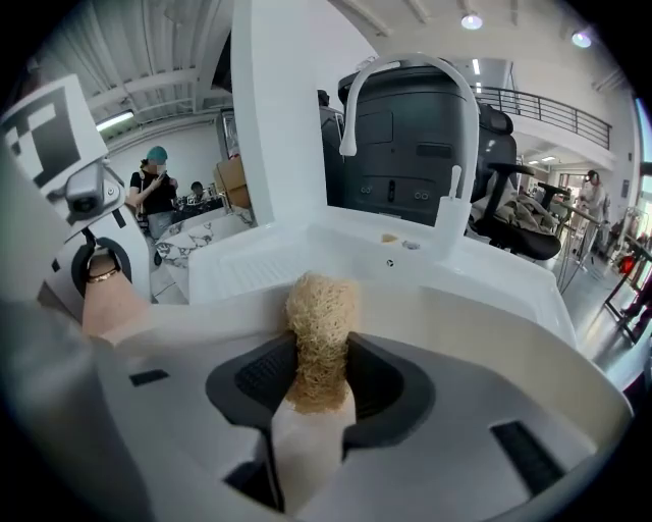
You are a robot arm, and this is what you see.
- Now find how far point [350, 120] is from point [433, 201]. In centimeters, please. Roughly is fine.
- Estimated: 43 centimeters.
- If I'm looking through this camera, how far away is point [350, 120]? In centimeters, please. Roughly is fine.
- The camera is 20 centimeters from point [350, 120].
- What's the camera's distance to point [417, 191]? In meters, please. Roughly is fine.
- It's about 0.49 meters away.
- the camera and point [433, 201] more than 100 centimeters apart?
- no
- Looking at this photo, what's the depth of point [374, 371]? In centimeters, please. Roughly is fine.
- That's 6 centimeters.
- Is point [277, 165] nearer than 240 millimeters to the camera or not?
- no
